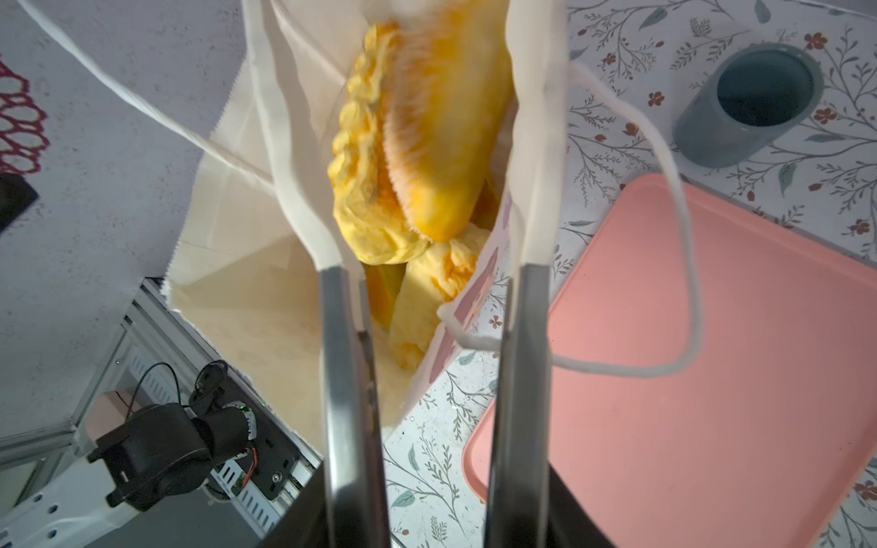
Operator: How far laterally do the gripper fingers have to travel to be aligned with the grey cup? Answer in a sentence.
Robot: It comes to 307 mm to the right.
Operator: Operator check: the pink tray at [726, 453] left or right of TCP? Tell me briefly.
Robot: Looks like right.
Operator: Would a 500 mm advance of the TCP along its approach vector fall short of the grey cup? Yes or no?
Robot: No
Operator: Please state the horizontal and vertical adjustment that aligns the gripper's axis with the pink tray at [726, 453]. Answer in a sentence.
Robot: It's 275 mm to the right and 188 mm down in the gripper's frame.
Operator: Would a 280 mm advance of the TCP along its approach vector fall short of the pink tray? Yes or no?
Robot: No
